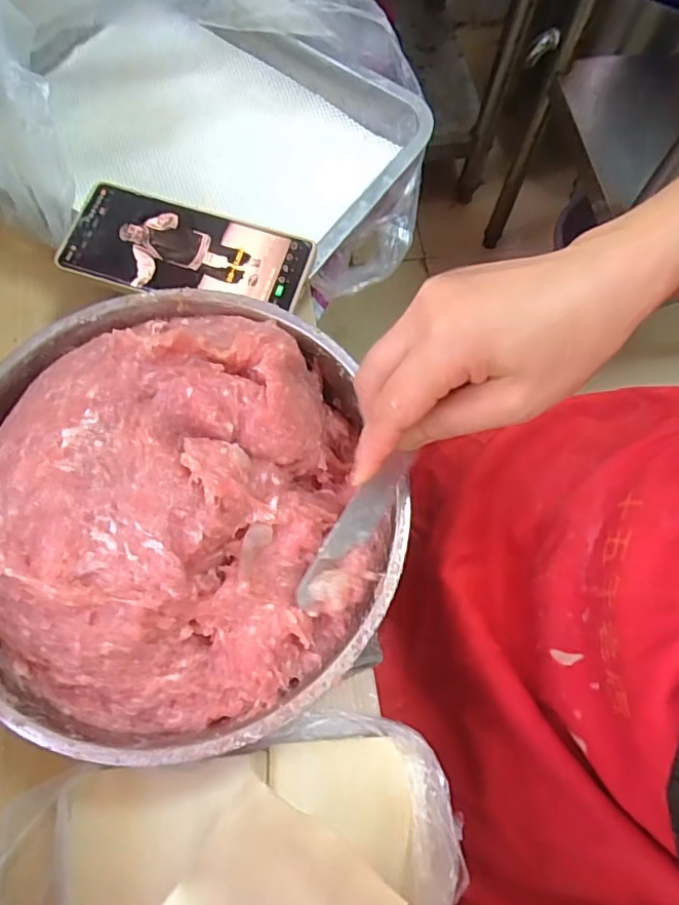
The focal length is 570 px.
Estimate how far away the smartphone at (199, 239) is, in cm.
39.5
